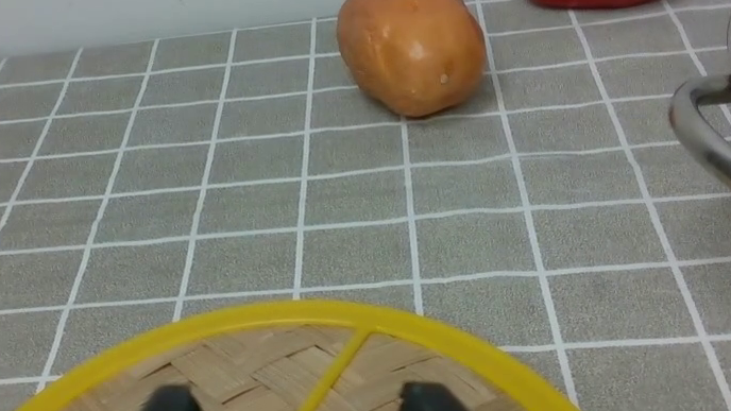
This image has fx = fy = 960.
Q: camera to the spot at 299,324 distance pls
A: roughly 33.2 centimeters
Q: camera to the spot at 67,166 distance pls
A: roughly 45.7 centimeters
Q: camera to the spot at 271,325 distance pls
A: roughly 33.3 centimeters
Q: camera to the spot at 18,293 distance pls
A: roughly 38.5 centimeters
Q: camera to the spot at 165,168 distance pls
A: roughly 44.7 centimeters
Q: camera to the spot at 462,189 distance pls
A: roughly 41.1 centimeters
